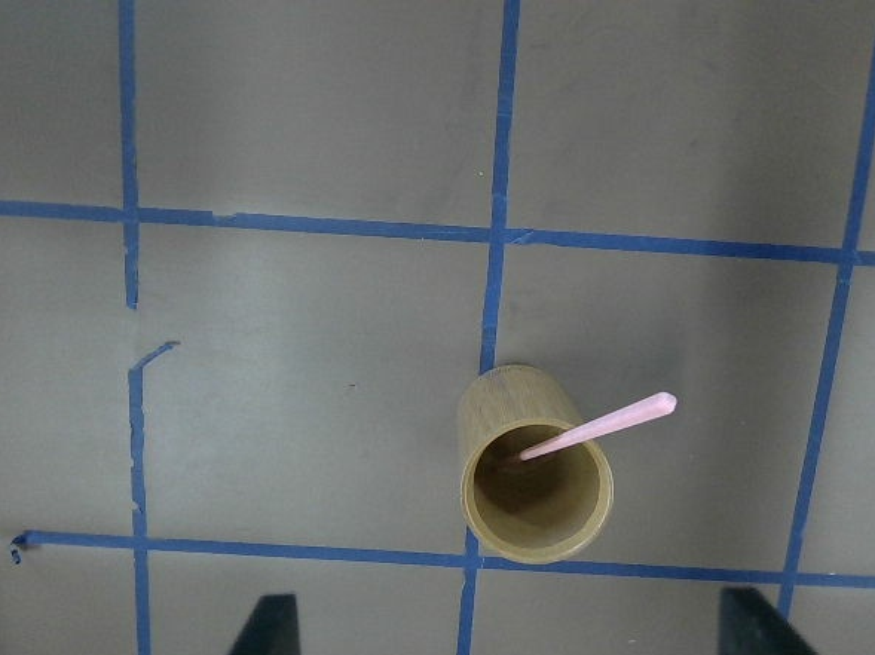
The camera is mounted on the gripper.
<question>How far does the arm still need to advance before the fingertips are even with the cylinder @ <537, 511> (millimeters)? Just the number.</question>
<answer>259</answer>
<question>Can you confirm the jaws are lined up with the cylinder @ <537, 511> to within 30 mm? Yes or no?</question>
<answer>No</answer>
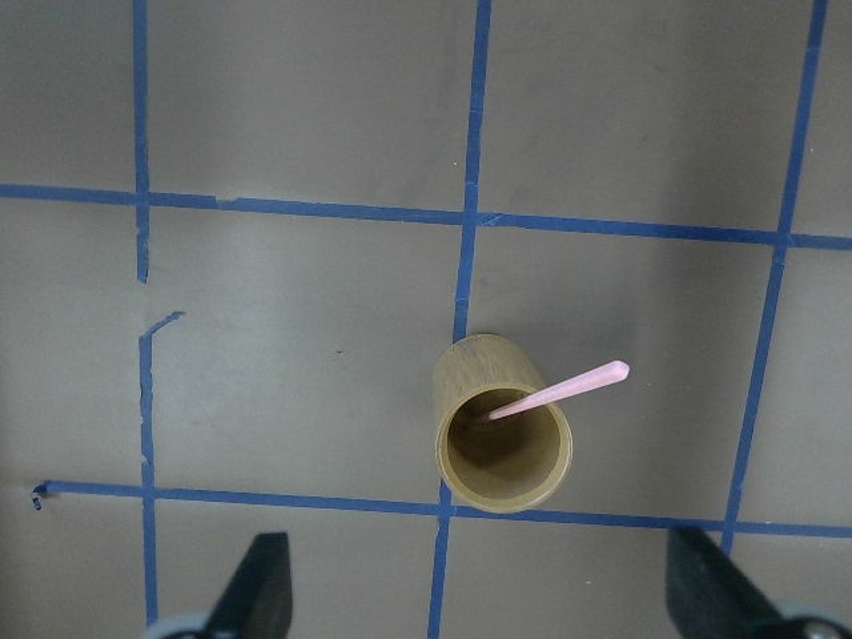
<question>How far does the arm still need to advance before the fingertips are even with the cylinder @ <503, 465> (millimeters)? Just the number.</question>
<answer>262</answer>
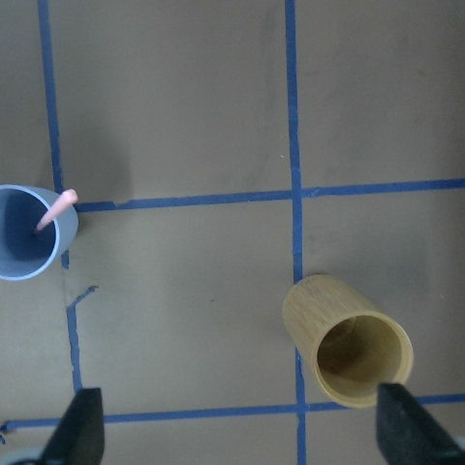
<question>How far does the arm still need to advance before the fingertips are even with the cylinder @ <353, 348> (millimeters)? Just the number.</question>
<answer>280</answer>
